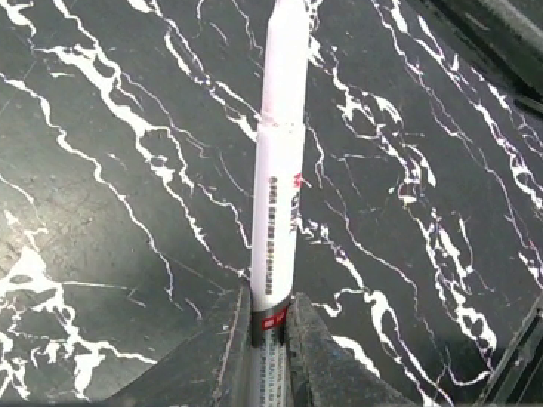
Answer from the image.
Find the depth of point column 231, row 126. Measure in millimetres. 350 mm
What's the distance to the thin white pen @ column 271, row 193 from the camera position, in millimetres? 124 mm
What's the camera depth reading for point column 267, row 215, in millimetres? 127 mm
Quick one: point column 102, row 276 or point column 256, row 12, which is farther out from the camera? point column 256, row 12
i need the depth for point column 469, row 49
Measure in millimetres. 132 mm
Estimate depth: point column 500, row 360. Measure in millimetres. 411 mm
